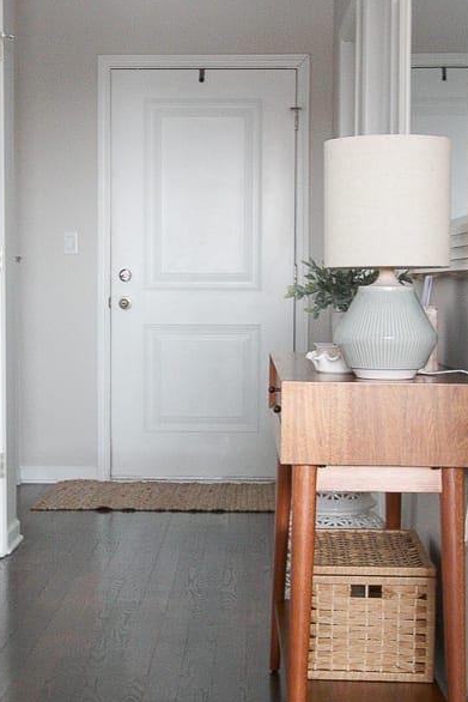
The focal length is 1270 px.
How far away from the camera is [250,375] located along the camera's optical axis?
6.33 metres

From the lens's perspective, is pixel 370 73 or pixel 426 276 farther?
pixel 370 73

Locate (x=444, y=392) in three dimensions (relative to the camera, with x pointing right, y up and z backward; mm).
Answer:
(372, -73, -2260)

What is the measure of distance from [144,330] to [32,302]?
579mm

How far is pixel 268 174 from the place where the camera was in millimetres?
6334

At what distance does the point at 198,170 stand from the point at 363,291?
13.2 feet

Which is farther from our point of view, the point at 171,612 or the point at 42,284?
the point at 42,284

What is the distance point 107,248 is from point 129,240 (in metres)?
0.12

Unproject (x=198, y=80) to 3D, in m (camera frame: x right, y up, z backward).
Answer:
(-0.18, 1.33, -6.35)

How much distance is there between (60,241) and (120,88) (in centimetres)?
81

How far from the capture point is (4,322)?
182 inches

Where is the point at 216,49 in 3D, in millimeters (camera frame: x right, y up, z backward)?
(-90, 1480, -6351)

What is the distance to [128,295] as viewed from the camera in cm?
637

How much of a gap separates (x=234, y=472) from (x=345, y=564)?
12.1 feet

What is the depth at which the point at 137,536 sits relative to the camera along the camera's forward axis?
5.02 meters

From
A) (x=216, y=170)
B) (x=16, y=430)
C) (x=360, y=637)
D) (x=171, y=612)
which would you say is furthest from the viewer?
(x=216, y=170)

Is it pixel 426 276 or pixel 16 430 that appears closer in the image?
pixel 426 276

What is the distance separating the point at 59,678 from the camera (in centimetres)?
315

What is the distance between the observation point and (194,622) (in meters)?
3.72

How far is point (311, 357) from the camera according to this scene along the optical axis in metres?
2.74

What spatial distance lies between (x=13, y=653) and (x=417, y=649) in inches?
48.7

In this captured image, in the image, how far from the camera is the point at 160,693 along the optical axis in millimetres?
3048

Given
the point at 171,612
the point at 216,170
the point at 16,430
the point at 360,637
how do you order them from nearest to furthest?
the point at 360,637, the point at 171,612, the point at 16,430, the point at 216,170
